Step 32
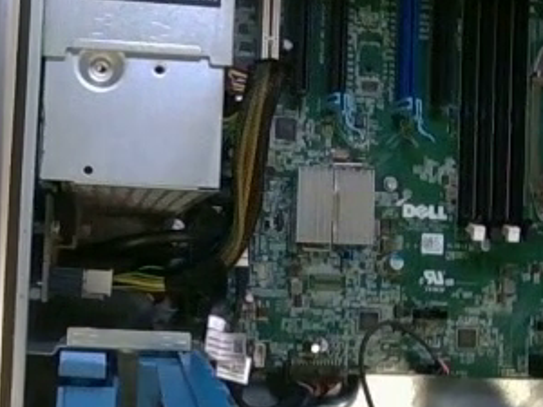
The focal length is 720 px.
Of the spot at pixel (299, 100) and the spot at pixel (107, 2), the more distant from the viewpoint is the spot at pixel (299, 100).
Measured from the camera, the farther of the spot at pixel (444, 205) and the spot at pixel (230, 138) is the spot at pixel (444, 205).
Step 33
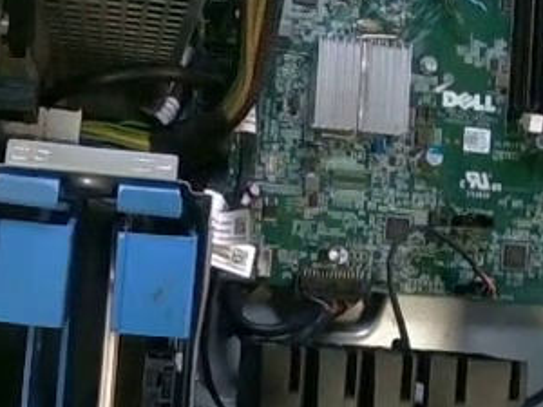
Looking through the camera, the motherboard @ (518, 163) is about 35.7 centimetres away.
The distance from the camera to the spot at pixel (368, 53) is 33.6 centimetres.
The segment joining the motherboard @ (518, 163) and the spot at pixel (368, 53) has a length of 8.9 centimetres.
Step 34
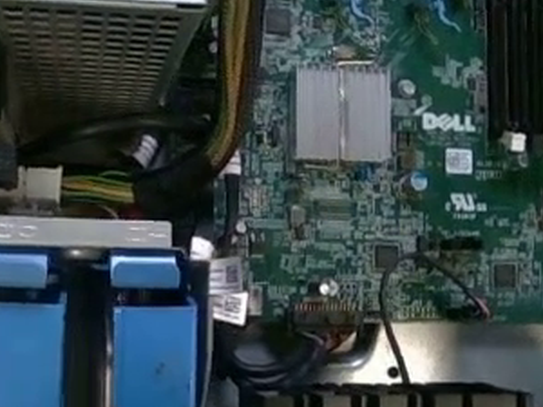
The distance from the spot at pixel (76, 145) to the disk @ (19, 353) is 13.9 centimetres.
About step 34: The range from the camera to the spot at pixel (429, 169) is 34.3 centimetres.
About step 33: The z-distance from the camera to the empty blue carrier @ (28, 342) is 19.5 centimetres.
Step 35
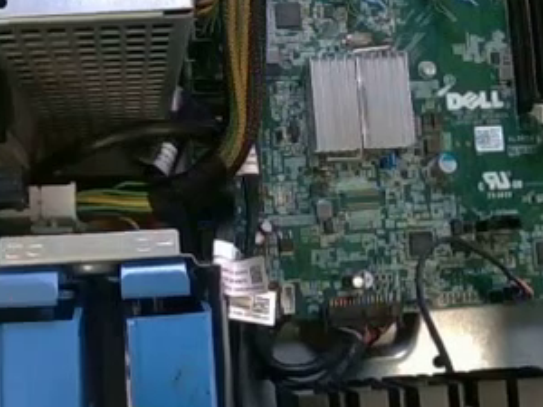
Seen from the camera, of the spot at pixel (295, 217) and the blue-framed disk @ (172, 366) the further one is the spot at pixel (295, 217).
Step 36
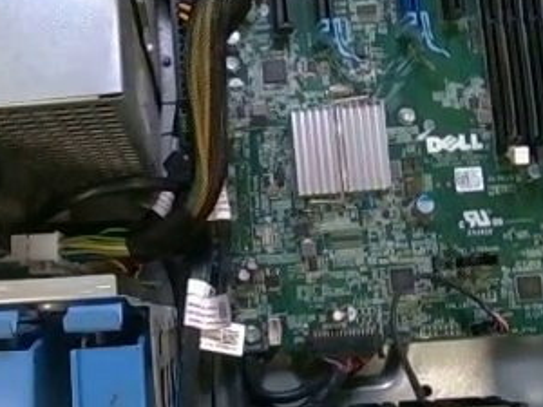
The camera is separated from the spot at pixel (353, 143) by 34.5 centimetres.
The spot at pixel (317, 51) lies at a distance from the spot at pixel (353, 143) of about 5.1 centimetres.
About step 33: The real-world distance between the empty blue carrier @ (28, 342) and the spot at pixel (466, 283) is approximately 21.8 centimetres.
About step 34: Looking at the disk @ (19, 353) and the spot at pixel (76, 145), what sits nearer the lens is the disk @ (19, 353).
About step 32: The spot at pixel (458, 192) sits 42.5 centimetres from the camera.
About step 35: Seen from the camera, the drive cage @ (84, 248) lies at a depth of 16.7 centimetres.
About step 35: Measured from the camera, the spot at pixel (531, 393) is 25.1 centimetres away.
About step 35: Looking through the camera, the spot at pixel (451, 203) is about 33.2 centimetres away.
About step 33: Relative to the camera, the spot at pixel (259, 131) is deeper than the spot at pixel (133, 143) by 8.2 centimetres.
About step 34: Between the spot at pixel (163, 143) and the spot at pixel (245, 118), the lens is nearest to the spot at pixel (245, 118).
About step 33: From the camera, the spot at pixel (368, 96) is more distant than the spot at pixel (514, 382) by 6.5 centimetres.
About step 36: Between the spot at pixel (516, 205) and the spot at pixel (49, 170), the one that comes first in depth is the spot at pixel (49, 170).
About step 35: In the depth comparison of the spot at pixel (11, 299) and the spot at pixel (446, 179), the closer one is the spot at pixel (11, 299).
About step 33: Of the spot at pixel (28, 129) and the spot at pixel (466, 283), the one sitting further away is the spot at pixel (466, 283).
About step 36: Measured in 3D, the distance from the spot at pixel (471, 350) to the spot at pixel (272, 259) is 10.4 centimetres.
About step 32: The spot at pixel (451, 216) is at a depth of 42.4 centimetres.
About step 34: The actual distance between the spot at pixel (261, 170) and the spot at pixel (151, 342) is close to 16.3 centimetres.
